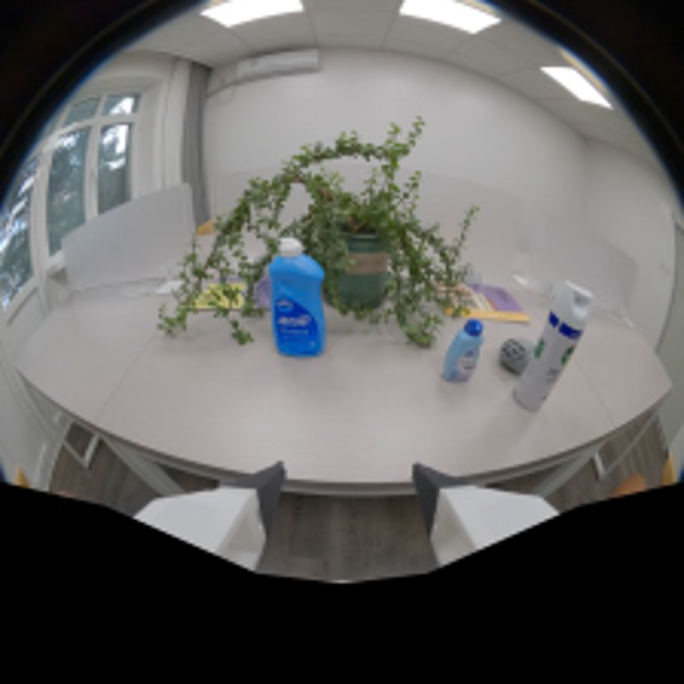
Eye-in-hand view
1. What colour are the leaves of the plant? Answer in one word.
Green
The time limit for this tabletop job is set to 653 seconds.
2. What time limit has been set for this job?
653 seconds
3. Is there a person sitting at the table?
No, nobody is there.
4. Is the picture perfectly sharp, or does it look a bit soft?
It looks a bit soft, with fine details such as the label text blurred.
5. Find the distance between pixel (523, 456) and the camera. Roughly is fine. Write numbers in words.
twenty-nine centimetres
6. Distance of the counter located at (306, 419) from the lens? Roughly is fine. Write numbers in words.
thirty-five centimetres
